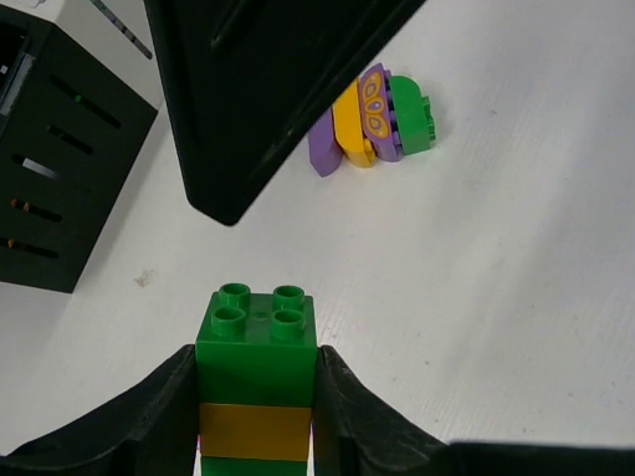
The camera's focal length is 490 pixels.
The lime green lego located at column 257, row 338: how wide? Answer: 1.2in
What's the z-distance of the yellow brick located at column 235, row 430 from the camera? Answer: 5.4in
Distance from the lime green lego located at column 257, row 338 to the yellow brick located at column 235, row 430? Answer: 1.2in
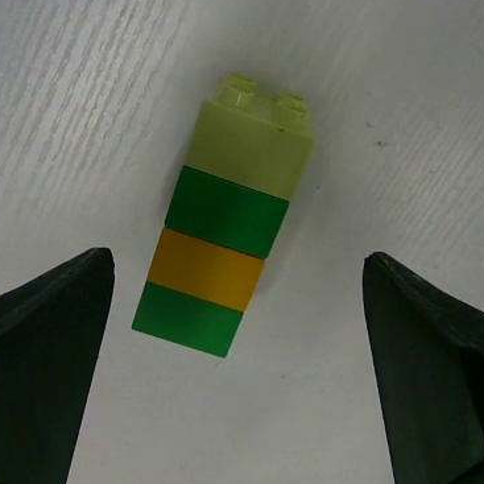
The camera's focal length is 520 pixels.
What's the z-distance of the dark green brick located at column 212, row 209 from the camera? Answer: 5.6in
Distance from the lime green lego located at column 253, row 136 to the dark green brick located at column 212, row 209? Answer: 0.9in
